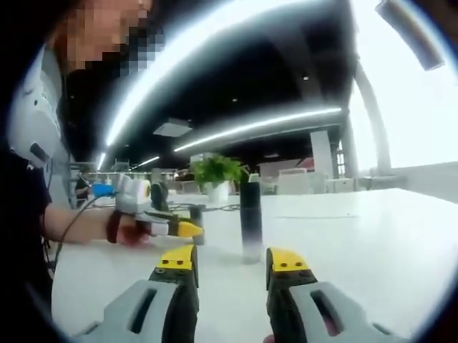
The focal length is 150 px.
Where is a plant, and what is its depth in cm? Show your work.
Pixel: (217, 169)
Edge pixels: (215, 154), (222, 182)
Size in the image = √((222 − 215)² + (182 − 154)²) = 29 px
Actual size ≈ 18.1 cm
Distance = focal length × actual size / size in the image = 150 × 18.1 / 29 = 93.6 cm
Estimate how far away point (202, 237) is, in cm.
27.8
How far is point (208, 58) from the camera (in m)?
1.880
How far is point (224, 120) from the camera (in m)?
4.074
